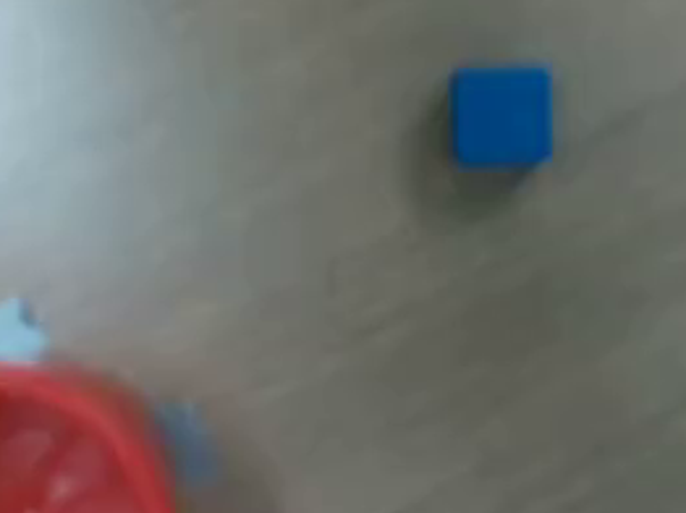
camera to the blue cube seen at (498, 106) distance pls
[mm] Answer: 424 mm
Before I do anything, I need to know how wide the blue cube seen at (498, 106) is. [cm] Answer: 2.7 cm
